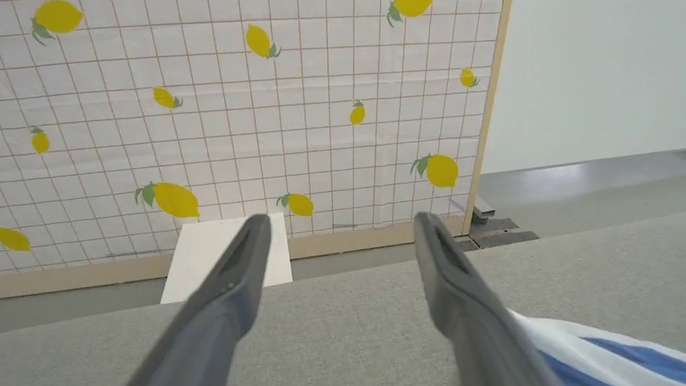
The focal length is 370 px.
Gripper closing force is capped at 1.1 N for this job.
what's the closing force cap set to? The closing force is capped at 1.1 N.
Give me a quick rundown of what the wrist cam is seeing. Two dark gripper fingers reach over a grey textured surface, with a blue and white cloth-like item at the lower right. Behind it stands a white grid panel decorated with yellow lemons, with a plain white flat piece in front of it. A pale wall and grey floor show in the background.
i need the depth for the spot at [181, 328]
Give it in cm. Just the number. 7.2
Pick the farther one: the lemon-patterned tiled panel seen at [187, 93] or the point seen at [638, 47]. point seen at [638, 47]
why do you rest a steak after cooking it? Resting lets the juices settle back into the meat so less runs out when you cut it.
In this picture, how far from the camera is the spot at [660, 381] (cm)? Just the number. 21.0
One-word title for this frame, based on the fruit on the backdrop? Lemons
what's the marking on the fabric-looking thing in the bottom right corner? blue and white stripes
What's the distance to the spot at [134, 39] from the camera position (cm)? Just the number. 60.4
